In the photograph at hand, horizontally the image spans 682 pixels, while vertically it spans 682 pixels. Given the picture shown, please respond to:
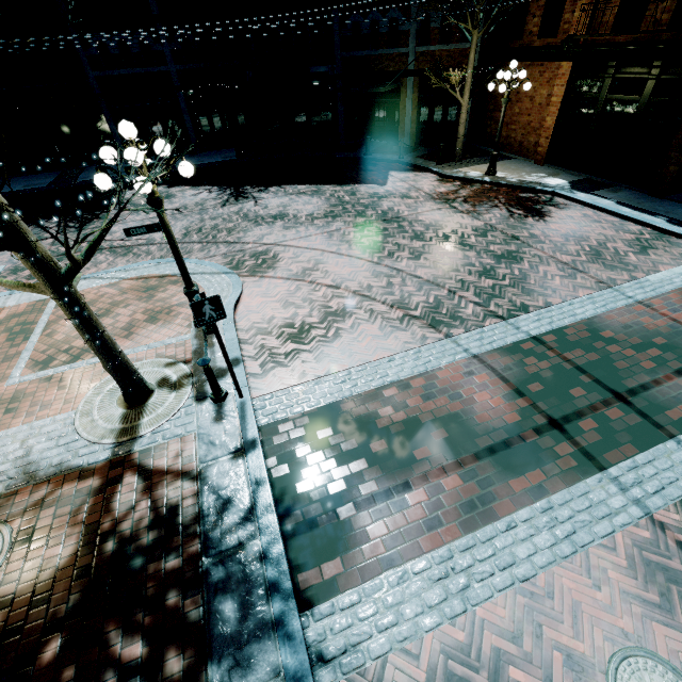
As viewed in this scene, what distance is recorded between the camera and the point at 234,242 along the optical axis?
35.9 ft

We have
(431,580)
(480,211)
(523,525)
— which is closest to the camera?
(431,580)

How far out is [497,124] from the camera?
653 inches

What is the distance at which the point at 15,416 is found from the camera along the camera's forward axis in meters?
5.71

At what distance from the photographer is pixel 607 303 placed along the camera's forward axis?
23.9 feet

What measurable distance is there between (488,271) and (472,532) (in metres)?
6.43

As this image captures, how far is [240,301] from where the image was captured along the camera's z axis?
823cm

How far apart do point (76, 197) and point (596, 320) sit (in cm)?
2057

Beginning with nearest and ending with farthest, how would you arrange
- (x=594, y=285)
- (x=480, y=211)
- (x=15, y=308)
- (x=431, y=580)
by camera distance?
1. (x=431, y=580)
2. (x=594, y=285)
3. (x=15, y=308)
4. (x=480, y=211)

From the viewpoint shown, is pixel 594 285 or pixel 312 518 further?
pixel 594 285

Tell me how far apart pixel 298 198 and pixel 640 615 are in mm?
14317

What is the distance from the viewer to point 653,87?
420 inches

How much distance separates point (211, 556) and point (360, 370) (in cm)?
352

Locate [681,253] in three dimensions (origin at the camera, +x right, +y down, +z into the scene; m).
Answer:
(8.67, -2.24, 8.68)

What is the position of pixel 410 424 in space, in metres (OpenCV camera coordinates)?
(1.07, 1.29, 5.25)

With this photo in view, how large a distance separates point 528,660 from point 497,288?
21.8 feet

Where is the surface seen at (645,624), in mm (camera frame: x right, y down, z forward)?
(2976, 2778, 3336)

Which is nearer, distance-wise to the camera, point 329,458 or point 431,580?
point 431,580

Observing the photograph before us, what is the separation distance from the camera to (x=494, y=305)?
24.5ft

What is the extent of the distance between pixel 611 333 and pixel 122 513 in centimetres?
862

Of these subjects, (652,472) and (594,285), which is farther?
(594,285)

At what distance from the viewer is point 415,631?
339cm

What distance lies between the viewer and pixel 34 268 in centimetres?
407
